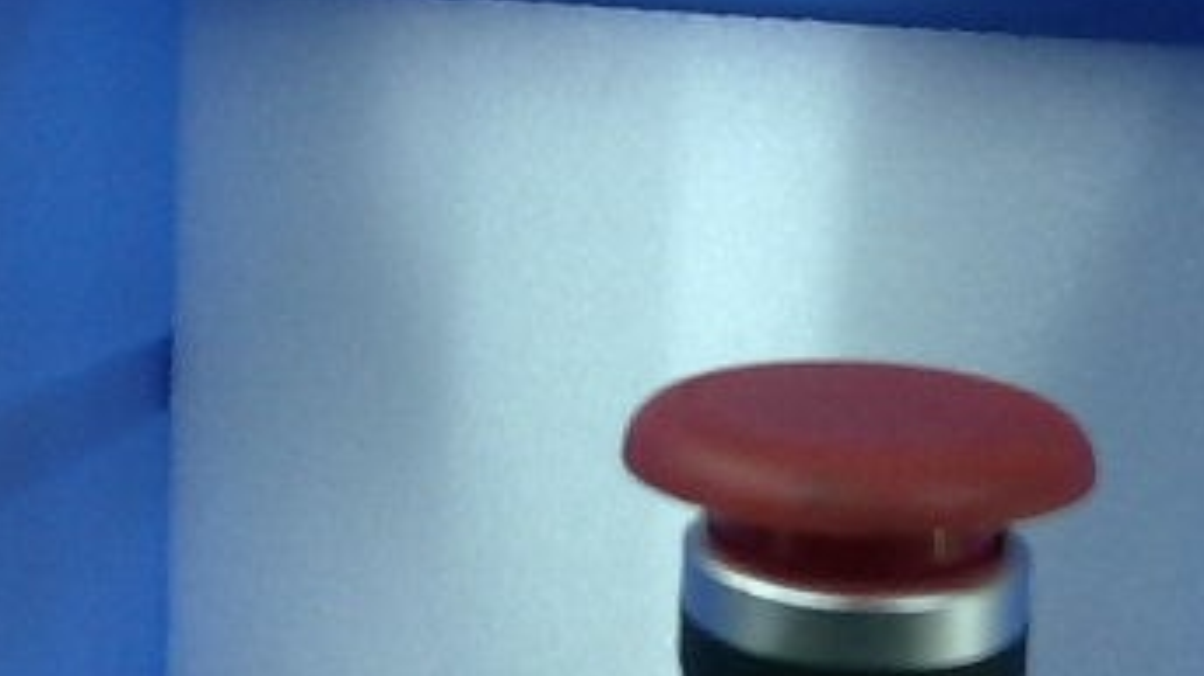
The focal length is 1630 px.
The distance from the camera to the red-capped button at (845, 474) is 13.7cm.
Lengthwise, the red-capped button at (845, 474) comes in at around 4.0cm.
